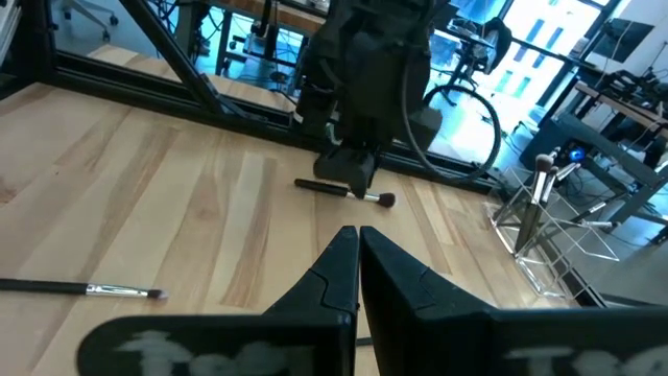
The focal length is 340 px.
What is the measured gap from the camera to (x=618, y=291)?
6.752 feet

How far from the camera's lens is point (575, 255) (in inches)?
16.48

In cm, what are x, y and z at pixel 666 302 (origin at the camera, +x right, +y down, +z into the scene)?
(212.3, 75.2, 213.7)

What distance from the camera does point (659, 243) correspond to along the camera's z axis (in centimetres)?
283.3

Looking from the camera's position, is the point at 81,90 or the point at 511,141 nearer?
the point at 81,90

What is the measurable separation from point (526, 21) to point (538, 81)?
682mm

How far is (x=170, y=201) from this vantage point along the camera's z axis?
34.4 centimetres

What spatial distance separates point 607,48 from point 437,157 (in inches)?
150.93

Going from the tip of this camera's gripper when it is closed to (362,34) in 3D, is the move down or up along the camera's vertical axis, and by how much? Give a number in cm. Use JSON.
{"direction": "up", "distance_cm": 14.5}

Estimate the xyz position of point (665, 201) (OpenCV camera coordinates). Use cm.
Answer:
(289.1, 14.9, 291.3)

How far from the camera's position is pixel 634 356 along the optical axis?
0.114 feet

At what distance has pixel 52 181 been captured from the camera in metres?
0.316

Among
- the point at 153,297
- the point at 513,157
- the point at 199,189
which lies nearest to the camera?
the point at 153,297

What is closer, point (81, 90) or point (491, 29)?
point (81, 90)

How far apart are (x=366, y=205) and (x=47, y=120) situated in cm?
38.7

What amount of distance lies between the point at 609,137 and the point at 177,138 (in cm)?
376.1

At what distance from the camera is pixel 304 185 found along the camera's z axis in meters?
0.434

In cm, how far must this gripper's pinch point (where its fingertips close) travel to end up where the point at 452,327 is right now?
6.6

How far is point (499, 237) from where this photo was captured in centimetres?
49.4

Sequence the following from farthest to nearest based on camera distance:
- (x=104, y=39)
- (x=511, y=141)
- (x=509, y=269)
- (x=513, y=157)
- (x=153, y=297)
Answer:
1. (x=511, y=141)
2. (x=513, y=157)
3. (x=104, y=39)
4. (x=509, y=269)
5. (x=153, y=297)

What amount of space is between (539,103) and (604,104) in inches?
28.90

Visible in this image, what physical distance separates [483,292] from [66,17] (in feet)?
10.891

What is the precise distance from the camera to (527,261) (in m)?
0.461

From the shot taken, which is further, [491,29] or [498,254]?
[491,29]

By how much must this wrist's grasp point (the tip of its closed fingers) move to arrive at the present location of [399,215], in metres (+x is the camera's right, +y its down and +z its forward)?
(0.080, 0.024, 0.347)

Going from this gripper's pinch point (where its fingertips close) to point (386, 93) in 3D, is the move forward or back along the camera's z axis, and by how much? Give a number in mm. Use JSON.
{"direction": "forward", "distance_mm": 168}

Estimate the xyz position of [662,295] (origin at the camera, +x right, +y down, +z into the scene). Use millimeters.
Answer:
(2151, 724, 2191)
